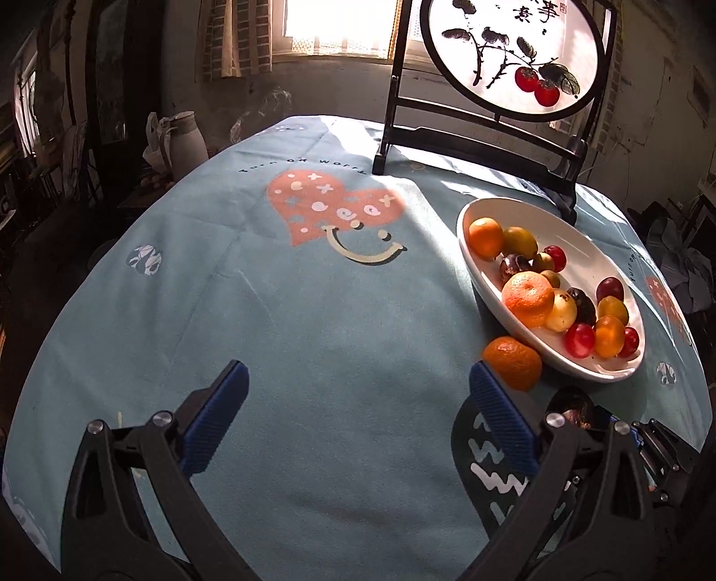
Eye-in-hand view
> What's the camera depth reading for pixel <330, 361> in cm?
17 cm
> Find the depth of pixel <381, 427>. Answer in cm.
15 cm
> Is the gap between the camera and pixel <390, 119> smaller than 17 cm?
no
